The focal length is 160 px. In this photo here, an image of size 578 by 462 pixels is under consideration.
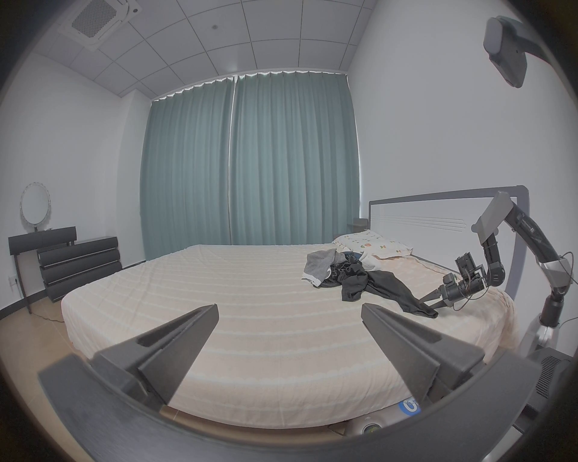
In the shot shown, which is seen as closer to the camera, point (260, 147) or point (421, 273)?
point (421, 273)

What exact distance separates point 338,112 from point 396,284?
224.8cm

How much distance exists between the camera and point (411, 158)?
0.909 meters

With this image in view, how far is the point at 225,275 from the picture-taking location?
805 mm

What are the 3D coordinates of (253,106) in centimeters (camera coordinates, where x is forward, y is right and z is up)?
(177.3, -47.4, 170.4)

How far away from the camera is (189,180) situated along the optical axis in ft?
6.254

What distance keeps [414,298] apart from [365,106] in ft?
6.729

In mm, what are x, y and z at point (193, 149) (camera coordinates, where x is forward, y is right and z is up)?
(1847, -1342, 1148)

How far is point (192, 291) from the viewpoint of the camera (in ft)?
2.008

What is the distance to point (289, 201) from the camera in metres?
1.939

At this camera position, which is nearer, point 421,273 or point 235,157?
point 421,273

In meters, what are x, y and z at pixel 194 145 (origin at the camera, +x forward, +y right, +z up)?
(1.839, -1.327, 1.205)

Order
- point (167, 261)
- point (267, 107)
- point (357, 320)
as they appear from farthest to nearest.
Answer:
1. point (267, 107)
2. point (167, 261)
3. point (357, 320)

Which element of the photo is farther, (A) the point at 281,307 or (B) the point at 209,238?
(B) the point at 209,238

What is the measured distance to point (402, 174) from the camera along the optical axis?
1.040m

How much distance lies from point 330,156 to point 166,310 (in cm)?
214.4

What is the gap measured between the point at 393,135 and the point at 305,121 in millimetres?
1180

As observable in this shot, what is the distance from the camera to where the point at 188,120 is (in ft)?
5.853

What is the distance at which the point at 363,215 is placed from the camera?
182.7 centimetres

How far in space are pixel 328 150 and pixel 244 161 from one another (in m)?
1.100

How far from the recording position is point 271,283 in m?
0.728

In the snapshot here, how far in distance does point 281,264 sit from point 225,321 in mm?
602

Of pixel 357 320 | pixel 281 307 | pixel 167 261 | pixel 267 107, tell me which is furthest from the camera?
pixel 267 107
